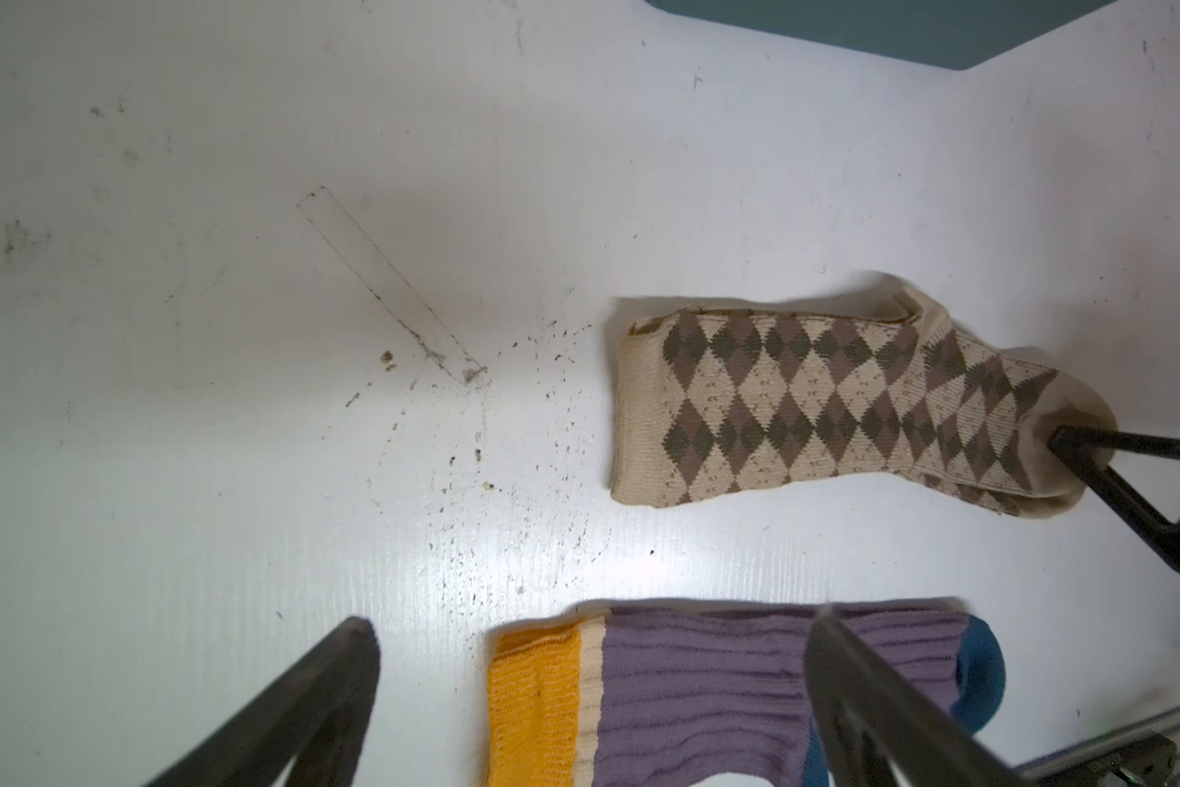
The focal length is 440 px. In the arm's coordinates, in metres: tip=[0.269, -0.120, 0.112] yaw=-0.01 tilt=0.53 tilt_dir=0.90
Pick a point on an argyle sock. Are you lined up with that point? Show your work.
Argyle sock: at (758, 400)
Spot straight below the gripper: (510, 507)
Offset right in the image ≈ 0.123 m
Offset up in the image ≈ 0.039 m
Image right, in the arm's axes = (cos(yaw), sin(yaw)) = (cos(-0.01), sin(-0.01)) = (1.000, -0.010)
Image up, in the arm's axes = (-sin(yaw), cos(yaw)) = (0.010, 1.000)
Move = offset right × image right + offset up × image up = 0.123 × (1.000, -0.010) + 0.039 × (0.010, 1.000) = (0.123, 0.038) m
Goal = tip + move = (0.269, -0.120) + (0.123, 0.038) = (0.392, -0.082) m
Length of the move = √(0.123² + 0.038²) = 0.129 m
Lined up (within 0.02 m)? 0.129 ≥ 0.02, so no
